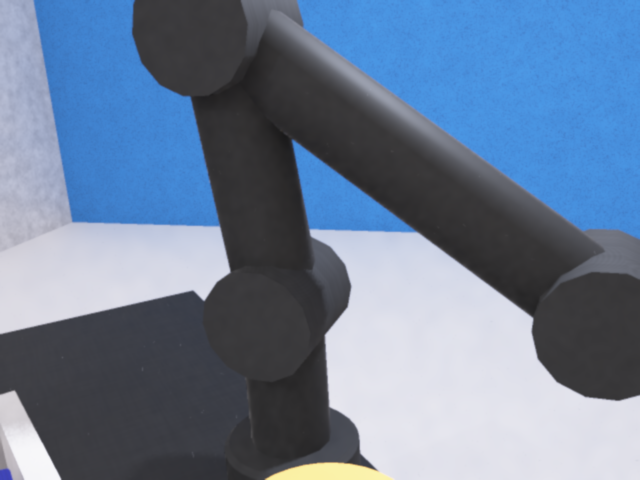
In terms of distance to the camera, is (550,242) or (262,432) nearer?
(550,242)

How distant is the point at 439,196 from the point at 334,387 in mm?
1670

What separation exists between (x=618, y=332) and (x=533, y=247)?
0.205 feet

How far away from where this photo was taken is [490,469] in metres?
1.56

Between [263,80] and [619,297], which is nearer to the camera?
[619,297]

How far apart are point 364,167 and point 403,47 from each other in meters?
3.00

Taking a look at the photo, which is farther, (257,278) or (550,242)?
(257,278)

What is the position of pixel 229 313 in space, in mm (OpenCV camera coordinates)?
(-58, 47, 421)

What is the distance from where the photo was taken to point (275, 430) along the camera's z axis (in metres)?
0.45

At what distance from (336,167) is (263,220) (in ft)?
0.19

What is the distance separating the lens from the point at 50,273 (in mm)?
3180

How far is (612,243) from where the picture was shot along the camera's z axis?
15.24 inches

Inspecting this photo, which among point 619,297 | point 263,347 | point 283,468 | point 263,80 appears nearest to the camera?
point 619,297

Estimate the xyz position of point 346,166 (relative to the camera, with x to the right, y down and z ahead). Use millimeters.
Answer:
(16, -43, 387)

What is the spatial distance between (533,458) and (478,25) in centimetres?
215.0

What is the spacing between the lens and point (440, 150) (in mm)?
373

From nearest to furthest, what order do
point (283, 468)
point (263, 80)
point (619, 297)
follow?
point (619, 297)
point (263, 80)
point (283, 468)

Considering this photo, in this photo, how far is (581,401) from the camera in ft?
5.97

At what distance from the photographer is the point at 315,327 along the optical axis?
411 millimetres

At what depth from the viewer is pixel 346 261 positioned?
3.09 meters

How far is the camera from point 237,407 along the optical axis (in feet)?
1.94

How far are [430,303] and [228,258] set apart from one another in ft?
7.16

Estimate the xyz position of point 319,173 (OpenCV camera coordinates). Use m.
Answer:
(-0.003, -0.358, 3.538)
